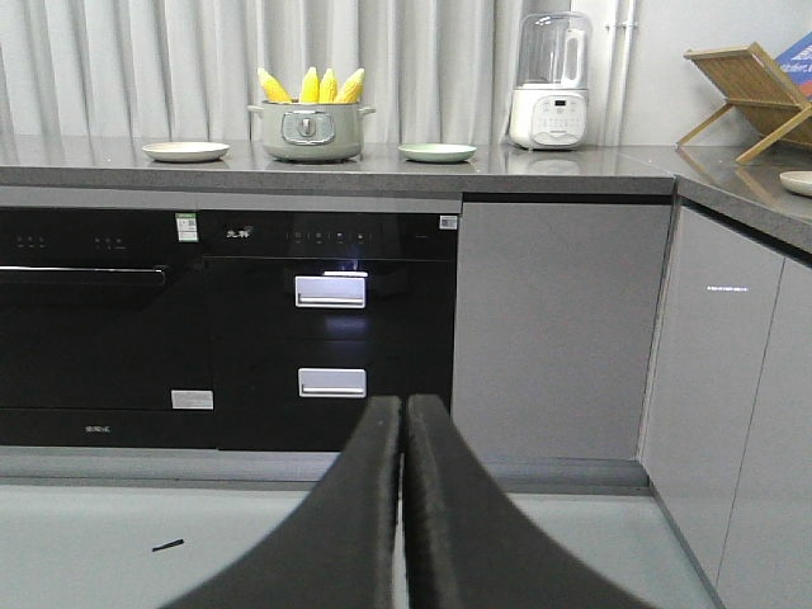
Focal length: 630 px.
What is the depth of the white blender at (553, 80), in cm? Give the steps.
Physical size ≈ 21.1 cm
Endpoints: (516, 79), (586, 81)
Size in the image = sqrt((586 - 516)^2 + (81 - 79)^2) = 70 px
Distance from the camera = focal length * physical size / size in the image = 630 * 21.1 / 70 = 189.9 cm
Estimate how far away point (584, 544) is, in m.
1.433
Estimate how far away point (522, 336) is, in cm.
148.7
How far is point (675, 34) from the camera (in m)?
1.837
